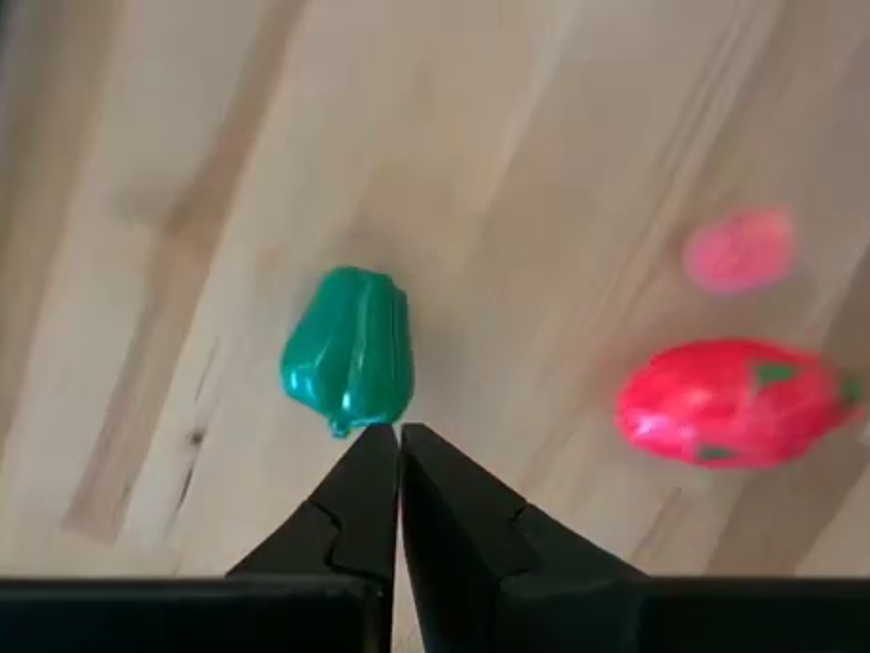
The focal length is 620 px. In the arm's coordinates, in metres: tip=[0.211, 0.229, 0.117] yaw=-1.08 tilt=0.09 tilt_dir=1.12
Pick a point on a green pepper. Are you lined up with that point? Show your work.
Green pepper: pixel (347, 372)
Spot straight below the gripper: (398, 317)
Offset right in the image ≈ -0.017 m
Offset up in the image ≈ -0.015 m
Image right, in the arm's axes = (cos(yaw), sin(yaw)) = (cos(-1.08), sin(-1.08)) = (0.471, -0.882)
Image up, in the arm's axes = (-sin(yaw), cos(yaw)) = (0.882, 0.471)
Move = offset right × image right + offset up × image up = -0.017 × (0.471, -0.882) + (-0.015) × (0.882, 0.471) = (-0.021, 0.008) m
Target = tip + move = (0.211, 0.229) + (-0.021, 0.008) = (0.190, 0.237) m
Distance to move = √((-0.021)² + 0.008²) = 0.022 m
Lined up (within 0.02 m)? 0.022 ≥ 0.02, so no
